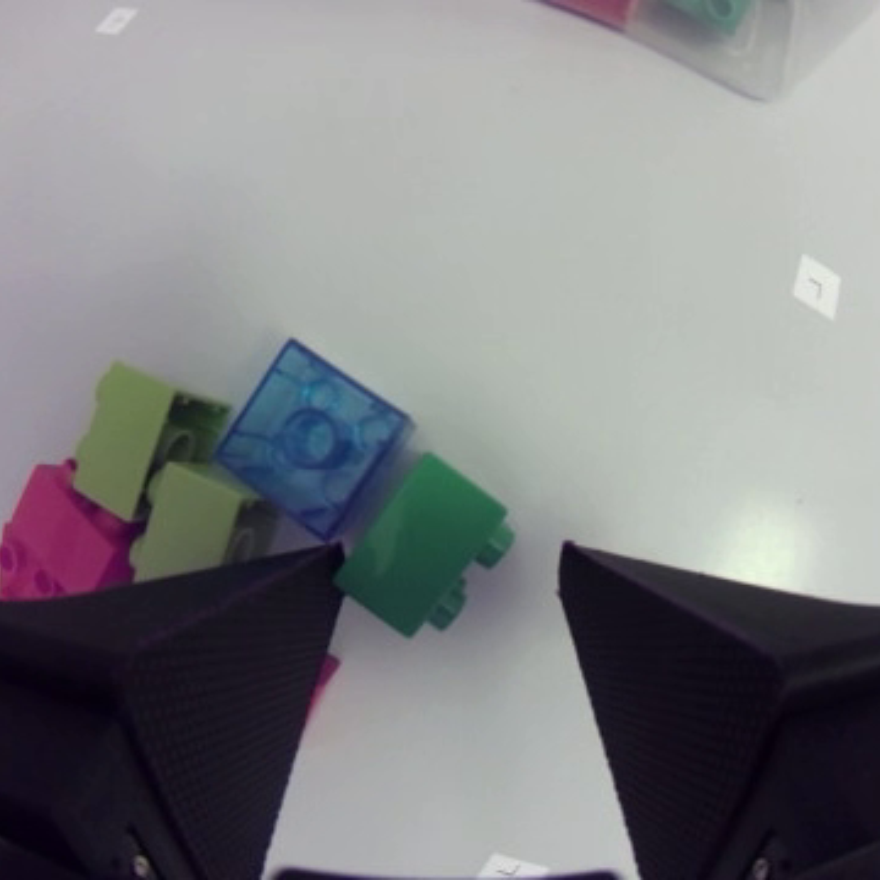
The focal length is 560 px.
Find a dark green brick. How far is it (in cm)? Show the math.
Position in the image: (429, 543)
Opposite edges: (376, 616), (475, 485)
Span in pixels = sqrt((475 - 376)^2 + (616 - 485)^2) = 164 px
Real span: about 3.3 cm
Depth = focal length * real span / span in pixels = 560 * 3.3 / 164 = 11.3 cm
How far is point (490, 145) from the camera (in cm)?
14.3
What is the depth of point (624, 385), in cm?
13.5
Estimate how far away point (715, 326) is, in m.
0.136
